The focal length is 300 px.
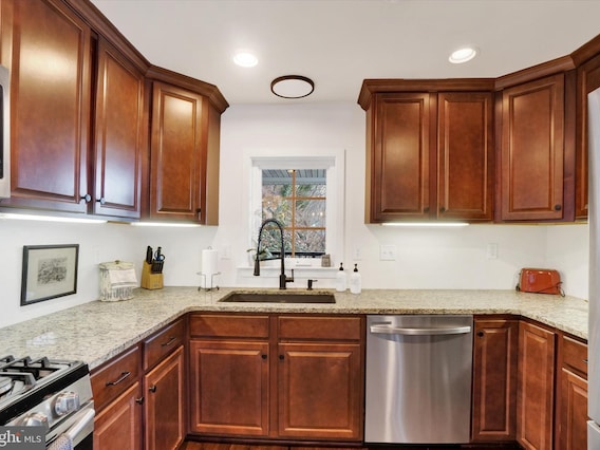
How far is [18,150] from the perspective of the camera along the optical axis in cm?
117

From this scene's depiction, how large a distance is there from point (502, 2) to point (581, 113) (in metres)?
0.90

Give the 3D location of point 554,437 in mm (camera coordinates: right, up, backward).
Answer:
(1346, -1126, -1526)

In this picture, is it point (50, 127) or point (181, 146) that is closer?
point (50, 127)

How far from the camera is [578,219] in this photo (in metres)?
1.74

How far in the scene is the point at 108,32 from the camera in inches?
63.0

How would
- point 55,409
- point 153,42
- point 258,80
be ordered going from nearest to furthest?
point 55,409, point 153,42, point 258,80

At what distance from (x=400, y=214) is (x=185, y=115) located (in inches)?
66.5

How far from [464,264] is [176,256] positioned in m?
2.35

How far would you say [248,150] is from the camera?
2.49 metres

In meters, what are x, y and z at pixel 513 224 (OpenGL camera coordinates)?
(1.61, 0.00, -2.18)

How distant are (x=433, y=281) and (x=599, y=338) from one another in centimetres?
141

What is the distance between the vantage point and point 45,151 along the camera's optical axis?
128 cm

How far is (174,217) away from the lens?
6.87ft

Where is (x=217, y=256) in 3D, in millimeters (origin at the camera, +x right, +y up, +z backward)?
(-636, -241, -2328)

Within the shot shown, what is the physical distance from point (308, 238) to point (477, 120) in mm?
1554

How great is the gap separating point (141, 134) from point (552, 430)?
291 centimetres

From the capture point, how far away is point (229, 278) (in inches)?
97.7

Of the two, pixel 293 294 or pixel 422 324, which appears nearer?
pixel 422 324

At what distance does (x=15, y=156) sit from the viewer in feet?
3.82

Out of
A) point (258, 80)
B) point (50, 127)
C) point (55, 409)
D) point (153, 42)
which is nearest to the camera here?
point (55, 409)

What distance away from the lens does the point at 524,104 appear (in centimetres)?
194
